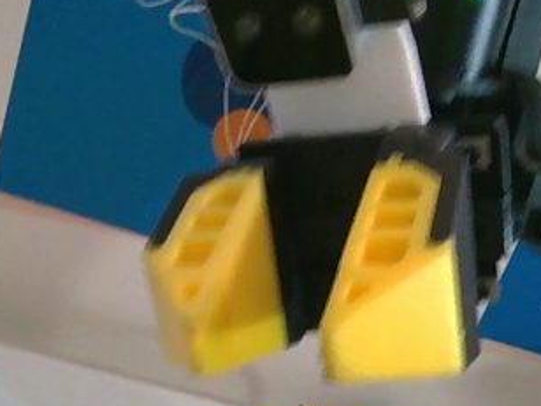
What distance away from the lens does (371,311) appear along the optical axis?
0.484ft

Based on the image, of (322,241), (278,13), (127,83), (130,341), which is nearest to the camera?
(278,13)

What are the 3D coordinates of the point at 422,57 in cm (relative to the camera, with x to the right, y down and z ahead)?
(5.9, -5.6, 26.4)

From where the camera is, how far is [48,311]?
29.75 inches

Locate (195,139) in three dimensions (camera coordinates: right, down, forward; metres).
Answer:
(-0.074, -0.063, 0.695)

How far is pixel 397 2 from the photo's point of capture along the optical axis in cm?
19.4

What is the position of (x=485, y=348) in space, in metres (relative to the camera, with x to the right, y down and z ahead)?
(0.245, 0.166, 0.776)

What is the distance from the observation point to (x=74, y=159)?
27.62 inches

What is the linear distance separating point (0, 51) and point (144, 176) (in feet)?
0.589

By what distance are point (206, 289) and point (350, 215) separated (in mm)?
65

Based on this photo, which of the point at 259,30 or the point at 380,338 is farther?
the point at 259,30

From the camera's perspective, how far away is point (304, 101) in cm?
21.8

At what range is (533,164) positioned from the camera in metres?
0.283

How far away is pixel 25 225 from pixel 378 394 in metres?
0.433

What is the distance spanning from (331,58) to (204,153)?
19.89 inches

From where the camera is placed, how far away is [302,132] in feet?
0.740

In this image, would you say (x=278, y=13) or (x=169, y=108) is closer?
(x=278, y=13)

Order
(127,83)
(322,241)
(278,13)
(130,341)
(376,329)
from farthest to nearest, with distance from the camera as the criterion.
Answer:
(130,341) > (127,83) > (322,241) > (278,13) > (376,329)

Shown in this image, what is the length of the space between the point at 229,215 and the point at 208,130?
50.5cm

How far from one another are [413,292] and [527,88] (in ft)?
0.533

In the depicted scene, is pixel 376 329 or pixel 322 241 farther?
pixel 322 241

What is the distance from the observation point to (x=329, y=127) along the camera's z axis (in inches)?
8.77

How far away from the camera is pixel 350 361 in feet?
0.482
